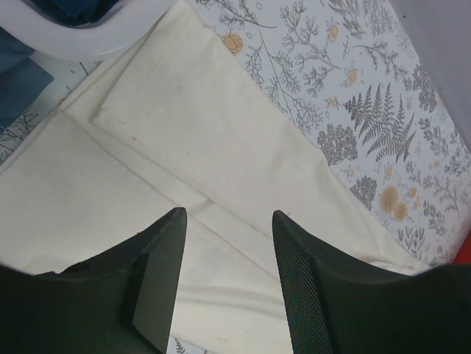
> Estimate depth: the cream cloth @ (182, 99). Reply in plain English.
It's 26.2 cm away.
> Estimate depth: the blue cloth @ (71, 12). Reply in plain English.
It's 14.9 cm away.
> Looking at the image, does the blue cloth @ (71, 12) sit to the right of the end effector? Return a boolean.
false
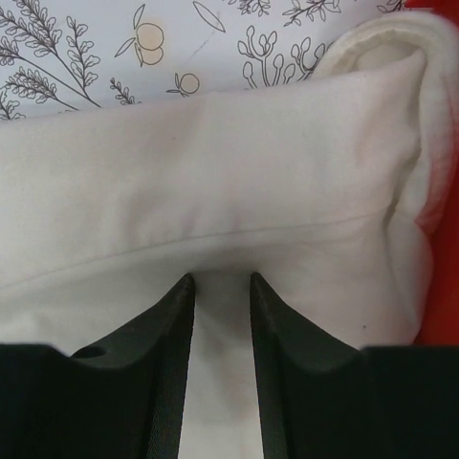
> Estimate depth: the cloth @ (62, 220). Reply in plain English.
It's 13.6 cm away.
> Looking at the image, does the cloth @ (62, 220) sit to the right of the end effector? Return a boolean.
false
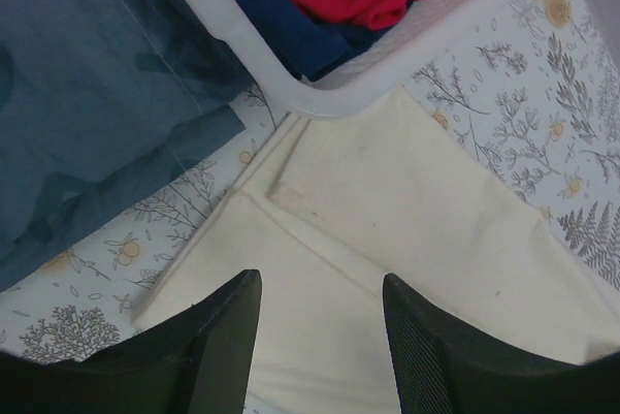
> Estimate depth: the blue cloth @ (311, 48). Reply in plain English.
It's 20.6 cm away.
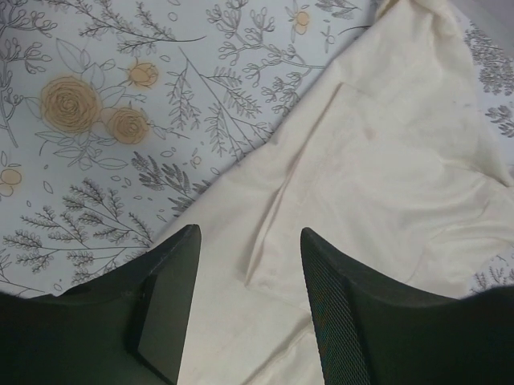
> Estimate depth: the cloth @ (384, 162). Reply in plain English.
It's 28.8 cm away.
